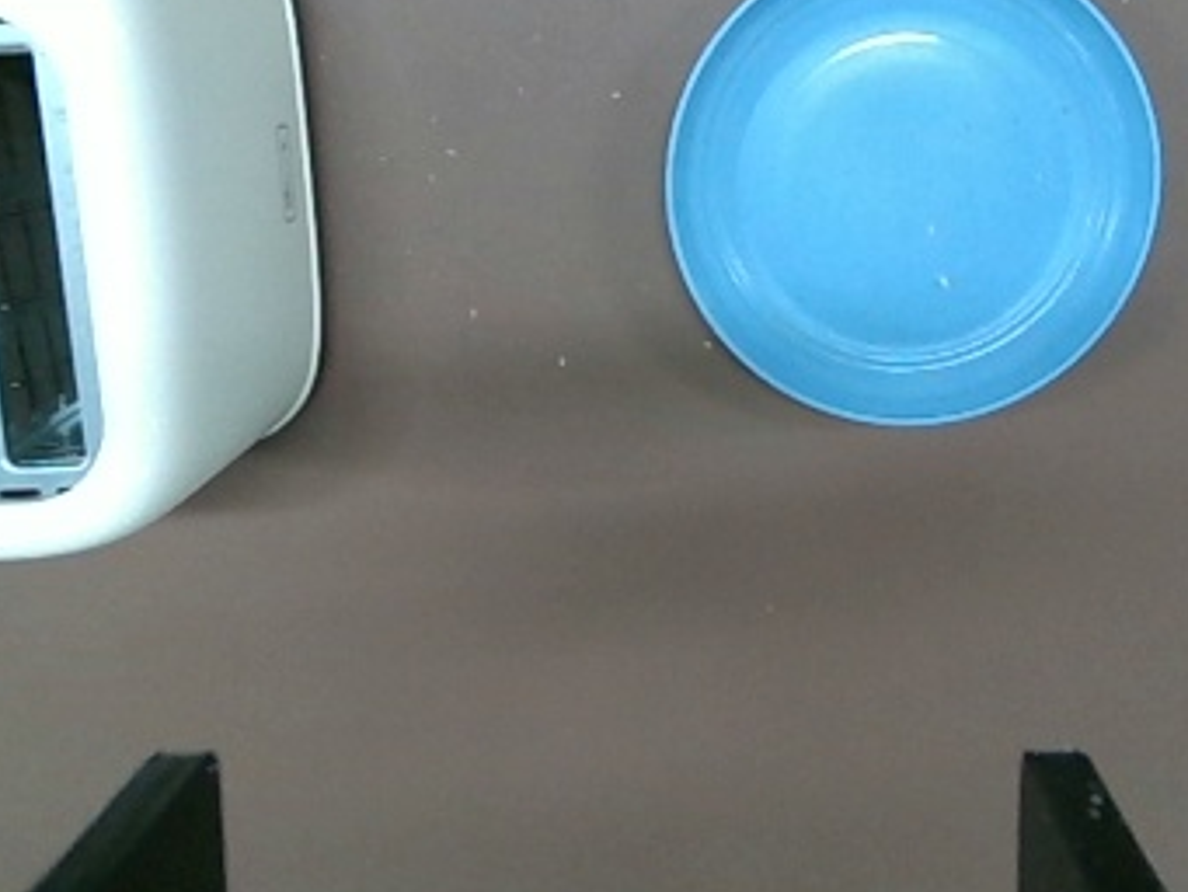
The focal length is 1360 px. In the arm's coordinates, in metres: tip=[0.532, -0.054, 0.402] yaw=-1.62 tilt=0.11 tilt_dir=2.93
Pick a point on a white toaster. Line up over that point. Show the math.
White toaster: at (22, 203)
Going straight down, the gripper lands at: (703, 231)
Gap right in the image ≈ -0.211 m
Gap up in the image ≈ 0.034 m
Image right, in the arm's axes = (cos(yaw), sin(yaw)) = (cos(-1.62), sin(-1.62)) = (-0.049, -0.999)
Image up, in the arm's axes = (-sin(yaw), cos(yaw)) = (0.999, -0.049)
Move = gap right × image right + gap up × image up = -0.211 × (-0.049, -0.999) + 0.034 × (0.999, -0.049) = (0.044, 0.209) m
Goal = tip + move = (0.532, -0.054) + (0.044, 0.209) = (0.576, 0.155) m
Distance to move = √(0.044² + 0.209²) = 0.214 m
Lined up to begin with (within 0.02 m)? 0.214 ≥ 0.02, so no
